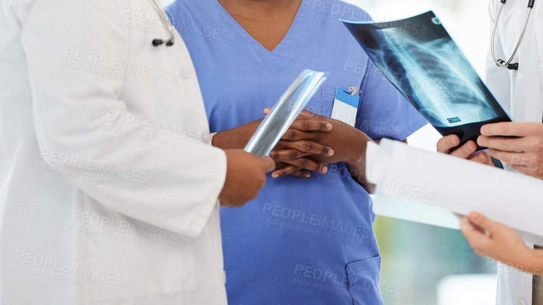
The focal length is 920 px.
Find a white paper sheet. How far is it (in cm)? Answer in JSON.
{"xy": [472, 189], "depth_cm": 121.8}
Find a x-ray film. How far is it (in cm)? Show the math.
Position in the image: (430, 74)
Edges: (342, 21), (485, 123)
Size in pixels = √((485 − 342)² + (123 − 21)²) = 176 px
Actual size ≈ 26.5 cm
Distance = focal length × actual size ÷ size in pixels = 920 × 26.5 ÷ 176 = 138.5 cm
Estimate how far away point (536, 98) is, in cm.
169.9
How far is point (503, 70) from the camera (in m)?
1.83
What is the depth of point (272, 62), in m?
1.66
